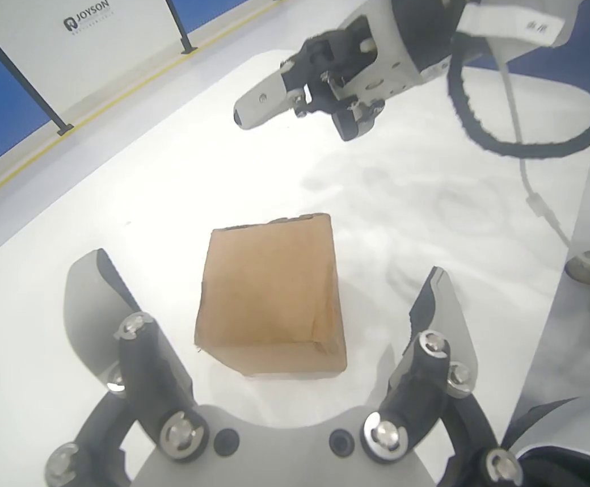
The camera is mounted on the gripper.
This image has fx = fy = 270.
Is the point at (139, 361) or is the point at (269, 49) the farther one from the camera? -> The point at (269, 49).
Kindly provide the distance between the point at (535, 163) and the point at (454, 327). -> 11.0 inches.
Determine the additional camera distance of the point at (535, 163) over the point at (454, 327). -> 7.0 inches.
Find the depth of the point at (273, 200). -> 12.5 inches.
